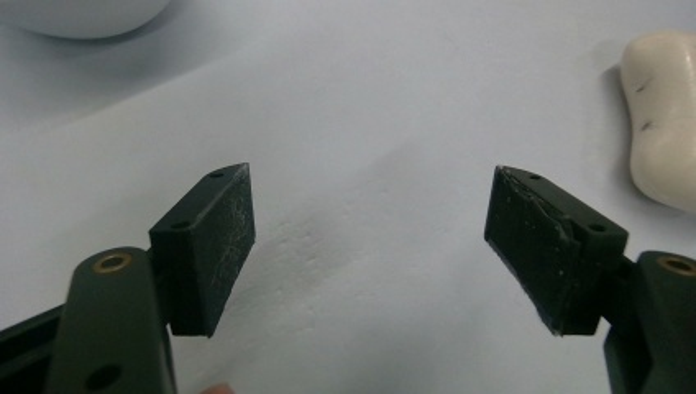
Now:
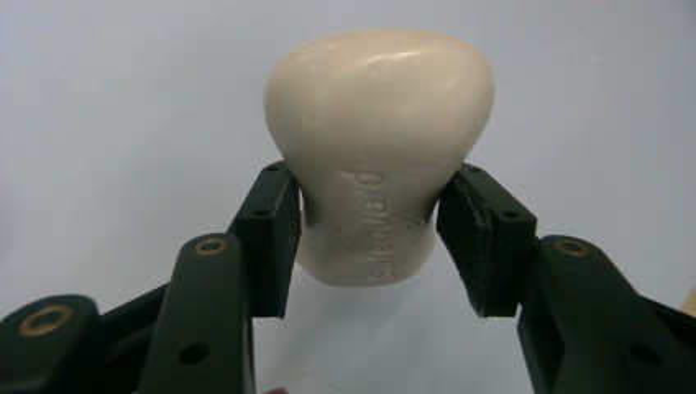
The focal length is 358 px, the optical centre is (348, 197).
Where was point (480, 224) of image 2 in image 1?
on the gripper
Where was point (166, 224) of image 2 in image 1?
[400, 52]
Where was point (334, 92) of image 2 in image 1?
out of view
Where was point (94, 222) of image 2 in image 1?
[335, 32]
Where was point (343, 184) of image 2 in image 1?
out of view
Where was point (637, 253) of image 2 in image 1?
out of view
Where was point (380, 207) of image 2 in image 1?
out of view
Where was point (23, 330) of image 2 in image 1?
on the gripper
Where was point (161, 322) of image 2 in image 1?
on the gripper
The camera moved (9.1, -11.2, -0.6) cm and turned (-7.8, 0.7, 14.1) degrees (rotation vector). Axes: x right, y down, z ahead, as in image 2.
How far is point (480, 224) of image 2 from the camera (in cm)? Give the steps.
Match in image 1: it moves with the camera, so can't triangulate
Depth ≈ 8.3 cm
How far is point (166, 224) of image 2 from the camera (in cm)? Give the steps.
Match in image 1: (400, 52)
Lens distortion: small
Corrected for the turn = (400, 52) rotated by (7.8, -0.7, -14.1) degrees = (353, -16)
Disparity in y = -16 - 224 = -240 px
Pixels from centre = -16 - 197 = -213 px
Depth = (focal length × move down - pixels from centre × move ahead) / disparity = (358 × (-11.2) - (-213) × (-0.6)) / (-240) = (-4009.6 - 127.8) / (-240) = -4137.4 / (-240) = 17.2 cm
